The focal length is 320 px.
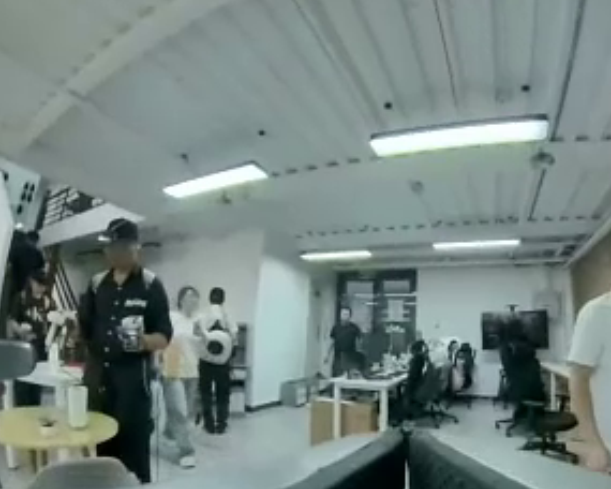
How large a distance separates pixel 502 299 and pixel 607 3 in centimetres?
429.3

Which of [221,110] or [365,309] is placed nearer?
[221,110]

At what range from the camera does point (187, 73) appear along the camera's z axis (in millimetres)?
2315

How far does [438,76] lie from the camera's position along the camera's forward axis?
1.937 metres

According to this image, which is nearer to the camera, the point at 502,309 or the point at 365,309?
the point at 502,309

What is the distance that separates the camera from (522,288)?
4.237 metres

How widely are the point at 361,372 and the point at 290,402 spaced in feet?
7.336

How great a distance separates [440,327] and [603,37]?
4.412m

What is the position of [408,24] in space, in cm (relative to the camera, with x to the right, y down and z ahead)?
(50.7, -127.7, 163.7)

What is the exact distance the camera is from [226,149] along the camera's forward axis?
3268 mm

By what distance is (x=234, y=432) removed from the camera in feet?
11.482

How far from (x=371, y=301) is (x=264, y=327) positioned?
70.33 inches

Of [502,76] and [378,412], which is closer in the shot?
[502,76]

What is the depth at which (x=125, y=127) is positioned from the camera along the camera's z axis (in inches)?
118.20

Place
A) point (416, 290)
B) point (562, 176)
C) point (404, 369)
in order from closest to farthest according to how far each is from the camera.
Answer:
point (562, 176)
point (404, 369)
point (416, 290)

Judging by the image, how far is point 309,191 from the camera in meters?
3.790

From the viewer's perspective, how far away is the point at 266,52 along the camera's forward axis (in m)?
2.049

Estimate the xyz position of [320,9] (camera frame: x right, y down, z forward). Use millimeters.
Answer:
(10, -1319, 1682)

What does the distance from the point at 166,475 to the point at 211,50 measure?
3043 mm

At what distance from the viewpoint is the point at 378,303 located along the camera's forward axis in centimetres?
526.4

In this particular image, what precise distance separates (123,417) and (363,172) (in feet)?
9.136

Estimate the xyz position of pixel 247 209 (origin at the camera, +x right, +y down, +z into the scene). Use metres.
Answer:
(-0.805, -0.489, 4.694)

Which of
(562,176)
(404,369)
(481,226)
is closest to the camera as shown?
(562,176)
